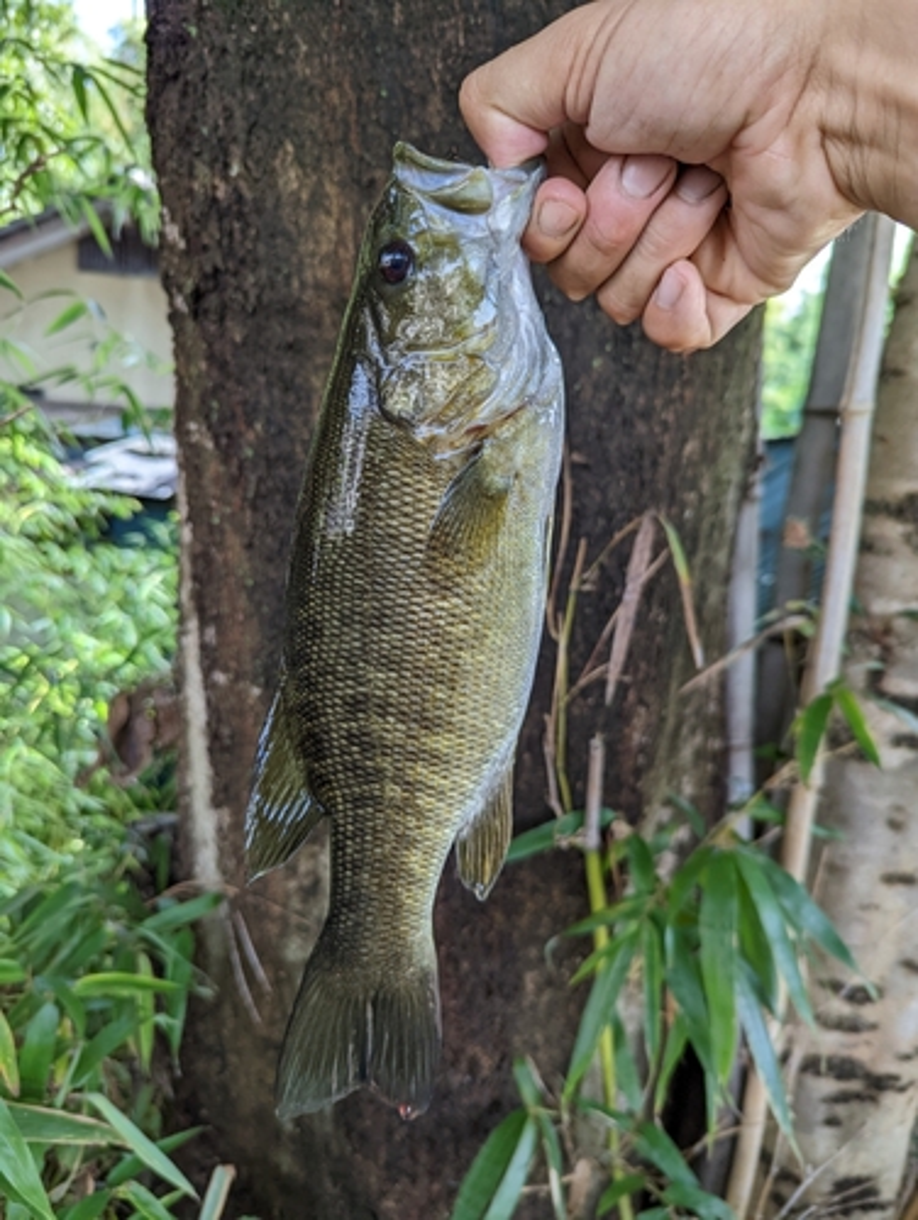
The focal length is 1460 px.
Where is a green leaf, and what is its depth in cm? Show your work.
Location: (721, 960)
Edges: (719, 852), (723, 1082)
Span in pixels = √((723 − 719)² + (1082 − 852)²) = 230 px
Physical span ≈ 9.0 cm
Depth = focal length × physical span / span in pixels = 1460 × 9.0 / 230 = 57.1 cm
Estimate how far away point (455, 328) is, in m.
0.44
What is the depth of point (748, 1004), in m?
0.59
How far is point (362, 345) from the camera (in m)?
0.43
